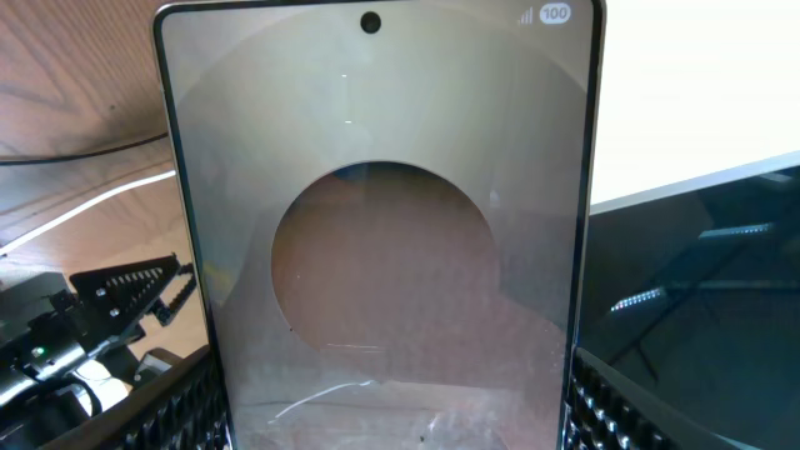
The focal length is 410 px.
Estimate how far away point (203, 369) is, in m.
0.087
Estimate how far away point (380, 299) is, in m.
0.084
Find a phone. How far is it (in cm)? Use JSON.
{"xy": [381, 120], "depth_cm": 7.3}
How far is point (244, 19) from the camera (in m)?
0.068
